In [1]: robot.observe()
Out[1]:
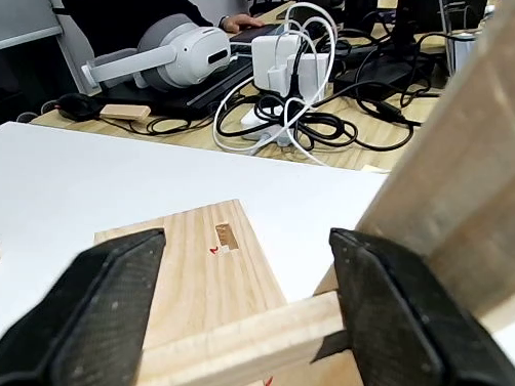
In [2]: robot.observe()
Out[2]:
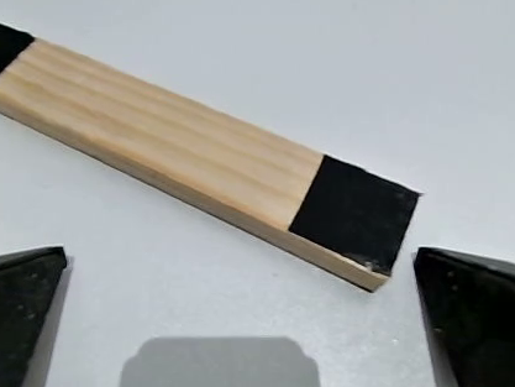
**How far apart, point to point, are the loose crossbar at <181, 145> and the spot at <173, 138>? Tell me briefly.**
About 0.3 cm apart.

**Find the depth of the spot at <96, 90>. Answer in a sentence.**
The spot at <96, 90> sits about 11.7 cm away.

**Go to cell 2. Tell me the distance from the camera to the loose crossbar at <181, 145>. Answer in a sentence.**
The camera is 10.7 cm from the loose crossbar at <181, 145>.

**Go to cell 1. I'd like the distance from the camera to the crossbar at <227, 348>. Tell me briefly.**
Looks like 8.1 cm.

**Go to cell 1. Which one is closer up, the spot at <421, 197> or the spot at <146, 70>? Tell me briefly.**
Going with the spot at <421, 197>.

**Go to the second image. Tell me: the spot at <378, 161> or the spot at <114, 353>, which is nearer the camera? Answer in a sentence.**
The spot at <114, 353> is nearer the lens.

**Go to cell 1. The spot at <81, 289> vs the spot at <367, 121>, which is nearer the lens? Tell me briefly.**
The spot at <81, 289>, by the look of it.

